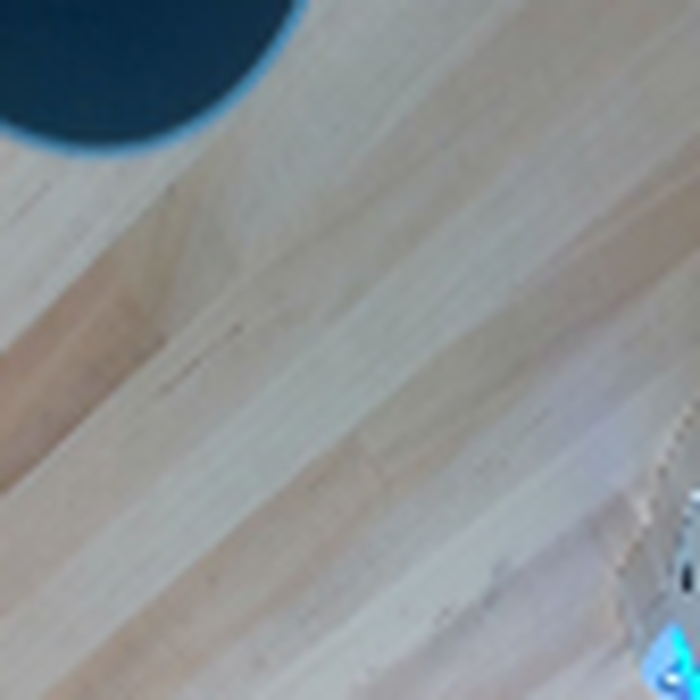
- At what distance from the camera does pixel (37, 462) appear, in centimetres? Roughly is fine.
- Pixel (37, 462) sits about 36 centimetres away.
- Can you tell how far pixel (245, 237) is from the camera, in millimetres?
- Looks like 323 millimetres.
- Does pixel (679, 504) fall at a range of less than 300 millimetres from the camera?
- No
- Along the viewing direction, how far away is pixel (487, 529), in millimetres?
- I'd estimate 429 millimetres.
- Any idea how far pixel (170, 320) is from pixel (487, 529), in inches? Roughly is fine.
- About 6 inches.
